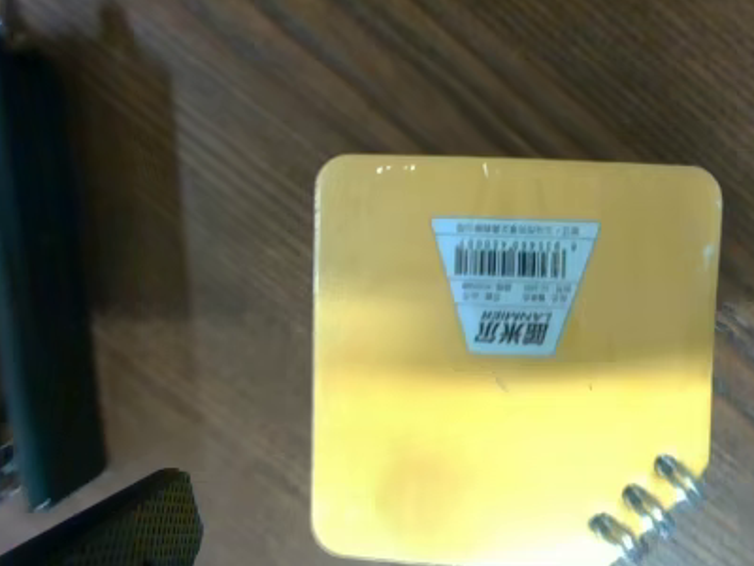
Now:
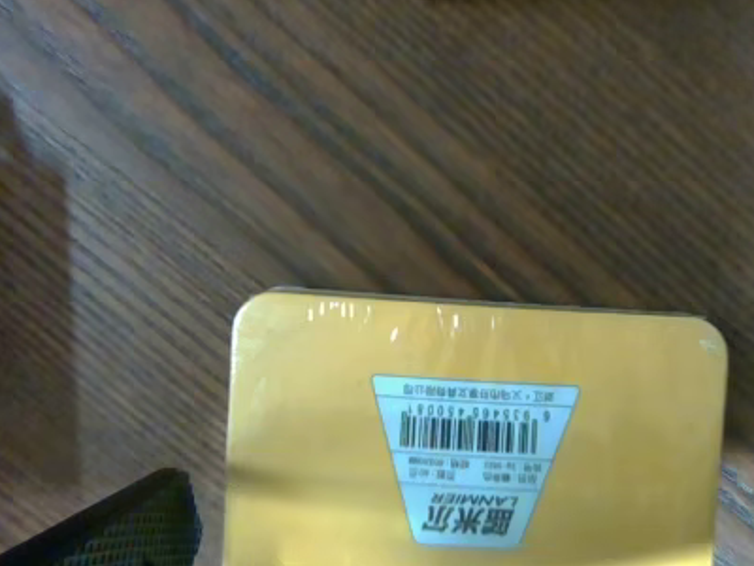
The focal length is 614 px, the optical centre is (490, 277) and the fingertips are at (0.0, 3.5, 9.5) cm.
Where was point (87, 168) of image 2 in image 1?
[188, 66]
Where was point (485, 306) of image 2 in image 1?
[521, 159]
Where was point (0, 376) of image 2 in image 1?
[124, 241]
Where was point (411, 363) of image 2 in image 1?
[462, 207]
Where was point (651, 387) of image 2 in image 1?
[658, 222]
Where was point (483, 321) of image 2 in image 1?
[519, 171]
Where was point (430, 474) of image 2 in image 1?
[480, 296]
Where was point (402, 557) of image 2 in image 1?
[458, 363]
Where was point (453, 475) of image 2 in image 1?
[498, 297]
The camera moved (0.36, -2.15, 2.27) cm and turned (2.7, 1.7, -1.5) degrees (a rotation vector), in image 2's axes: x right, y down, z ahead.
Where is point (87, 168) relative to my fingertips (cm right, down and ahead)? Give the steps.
Match in image 1: (188, 66)
Lens distortion: small
With the camera's turn undone = (188, 66) rotated by (-2.7, -1.7, 1.5) degrees = (175, 87)
Shift in x = 175 - 87 = 88 px
Pixels from centre = 175 - 490 = -315 px
Depth = (focal length * move right - pixels from centre * move ahead) / shift = (614 * 0.36 - (-315) * 2.27) / 88 = (221.04 - (-715.05)) / 88 = 936.09 / 88 = 10.6 cm
Right of the camera = (x - centre x) * depth / focal length = (87 - 490) * 10.6 / 614 = -7.0 cm
Down from the camera = (y - centre y) * depth / focal length = (168 - 277) * 10.6 / 614 = -1.9 cm
From the fingertips = (right, down, depth) - fingertips = (-7.0, -1.9, 10.6) - (0.0, 3.5, 9.5) = (-7.0, -5.4, 1.1) cm
If I closed now, would that point be between the fingertips? no
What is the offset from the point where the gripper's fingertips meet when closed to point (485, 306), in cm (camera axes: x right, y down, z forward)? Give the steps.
Match in image 1: (521, 159)
Lens distortion: small
With the camera's turn undone = (521, 159) rotated by (-2.7, -1.7, 1.5) degrees = (505, 189)
Shift in y = 189 - 306 = -117 px
Pixels from centre = 189 - 277 = -88 px
Depth = (focal length * move down - pixels from centre * move ahead) / shift = (614 * (-2.15) - (-88) * 2.27) / (-117) = (-1320.1 - (-199.76)) / (-117) = -1120.34 / (-117) = 9.6 cm
Right of the camera = (x - centre x) * depth / focal length = (485 - 490) * 9.6 / 614 = -0.1 cm
Down from the camera = (y - centre y) * depth / focal length = (306 - 277) * 9.6 / 614 = 0.5 cm
From the fingertips = (right, down, depth) - fingertips = (-0.1, 0.5, 9.6) - (0.0, 3.5, 9.5) = (-0.1, -3.0, 0.1) cm
If I closed now, would that point be between the fingertips? no
